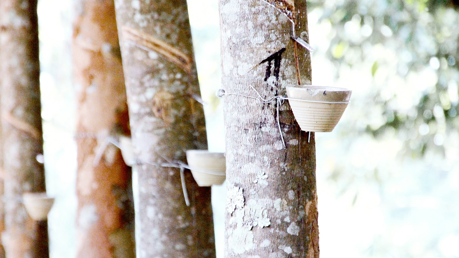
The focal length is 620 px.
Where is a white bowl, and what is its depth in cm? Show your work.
Position in the image: (317, 106)
Endpoints: (290, 104), (345, 107)
Apparent span = sqrt((345 - 290)**2 + (107 - 104)**2) = 55 px
True span ~ 10.1 cm
Distance from the camera = focal length * true span / apparent span = 620 * 10.1 / 55 = 113.9 cm
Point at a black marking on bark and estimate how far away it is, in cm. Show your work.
Position in the image: (276, 64)
Endpoints: (265, 81), (282, 47)
Apparent span = sqrt((282 - 265)**2 + (81 - 47)**2) = 38 px
True span ~ 7.0 cm
Distance from the camera = focal length * true span / apparent span = 620 * 7.0 / 38 = 114.2 cm
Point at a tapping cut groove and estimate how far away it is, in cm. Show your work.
Position in the image: (157, 47)
Endpoints: (122, 29), (190, 64)
Apparent span = sqrt((190 - 122)**2 + (64 - 29)**2) = 76 px
True span ~ 21.3 cm
Distance from the camera = focal length * true span / apparent span = 620 * 21.3 / 76 = 173.8 cm
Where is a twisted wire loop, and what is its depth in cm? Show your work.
Position in the image: (278, 104)
Endpoints: (215, 93), (350, 102)
Apparent span = sqrt((350 - 215)**2 + (102 - 93)**2) = 135 px
True span ~ 25.2 cm
Distance from the camera = focal length * true span / apparent span = 620 * 25.2 / 135 = 115.7 cm
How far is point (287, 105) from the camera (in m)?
1.16
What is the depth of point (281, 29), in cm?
115.9
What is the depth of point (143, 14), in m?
1.71
